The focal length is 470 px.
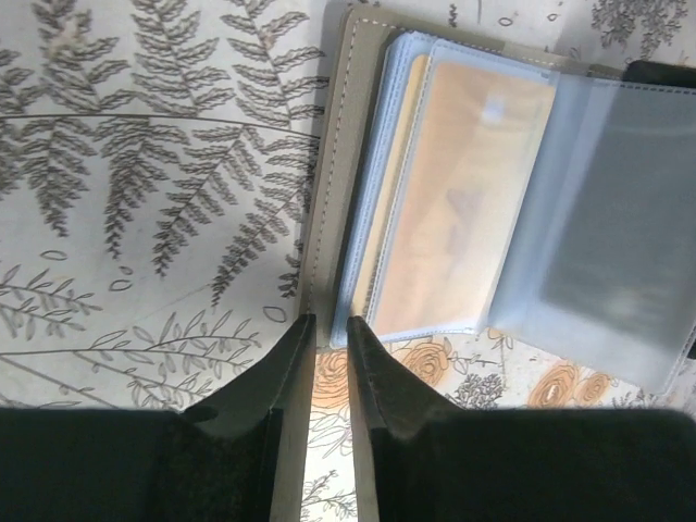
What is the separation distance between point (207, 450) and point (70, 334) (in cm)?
9.7

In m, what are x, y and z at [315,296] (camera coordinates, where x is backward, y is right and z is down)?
(-0.148, -0.010, 0.011)

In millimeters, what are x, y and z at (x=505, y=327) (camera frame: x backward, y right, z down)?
(-187, 62, 27)

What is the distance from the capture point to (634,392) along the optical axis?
1.012 feet

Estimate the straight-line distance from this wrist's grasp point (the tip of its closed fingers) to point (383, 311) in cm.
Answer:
1.8

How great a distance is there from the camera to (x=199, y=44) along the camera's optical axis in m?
0.108

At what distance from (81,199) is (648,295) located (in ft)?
0.537

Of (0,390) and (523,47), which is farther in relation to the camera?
(523,47)

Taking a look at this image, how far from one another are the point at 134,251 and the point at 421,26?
0.101 m

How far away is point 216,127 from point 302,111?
0.078 feet

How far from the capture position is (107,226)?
0.112 m

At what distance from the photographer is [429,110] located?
132 millimetres

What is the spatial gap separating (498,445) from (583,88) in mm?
160

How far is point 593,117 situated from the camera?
158mm

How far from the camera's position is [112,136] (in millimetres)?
106

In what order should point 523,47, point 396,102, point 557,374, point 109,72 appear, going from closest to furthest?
point 109,72 < point 396,102 < point 523,47 < point 557,374

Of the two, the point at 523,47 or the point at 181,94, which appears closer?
the point at 181,94

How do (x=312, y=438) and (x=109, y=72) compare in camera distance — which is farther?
(x=312, y=438)

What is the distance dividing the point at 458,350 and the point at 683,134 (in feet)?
0.358

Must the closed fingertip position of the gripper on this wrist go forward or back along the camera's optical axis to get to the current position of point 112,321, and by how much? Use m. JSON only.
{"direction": "back", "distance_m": 0.028}

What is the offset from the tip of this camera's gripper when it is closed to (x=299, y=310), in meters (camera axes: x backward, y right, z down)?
(-0.001, -0.010, -0.004)

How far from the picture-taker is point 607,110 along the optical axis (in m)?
0.154

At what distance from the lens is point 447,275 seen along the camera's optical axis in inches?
6.47

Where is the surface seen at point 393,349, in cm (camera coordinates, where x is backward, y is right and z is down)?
(-17.8, 1.7, 3.4)

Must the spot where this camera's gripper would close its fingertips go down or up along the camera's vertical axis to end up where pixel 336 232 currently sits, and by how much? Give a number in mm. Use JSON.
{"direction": "up", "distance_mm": 29}

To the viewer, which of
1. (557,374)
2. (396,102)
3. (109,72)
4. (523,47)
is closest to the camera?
(109,72)

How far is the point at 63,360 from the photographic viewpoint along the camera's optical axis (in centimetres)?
11.8
